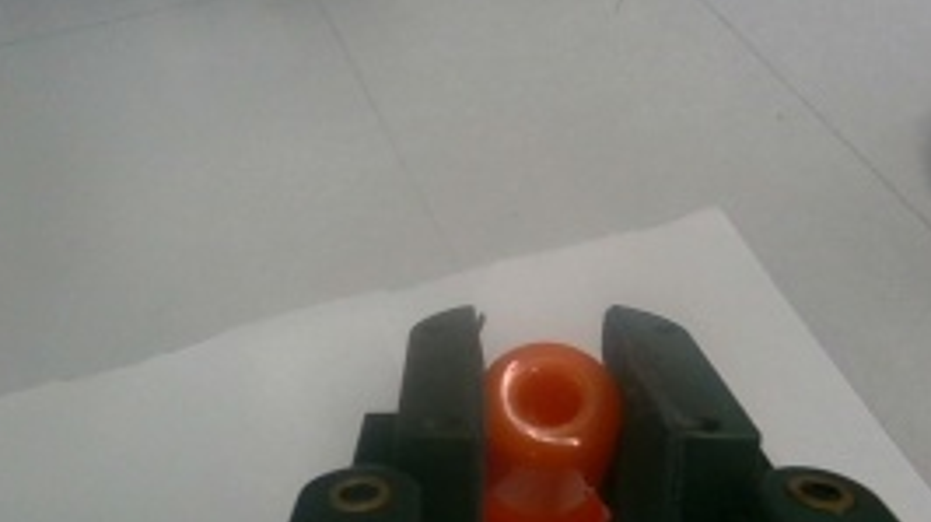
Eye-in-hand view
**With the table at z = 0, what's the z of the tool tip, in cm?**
1.7 centimeters.

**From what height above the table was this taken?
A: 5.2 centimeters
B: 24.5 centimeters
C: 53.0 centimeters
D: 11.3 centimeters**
D

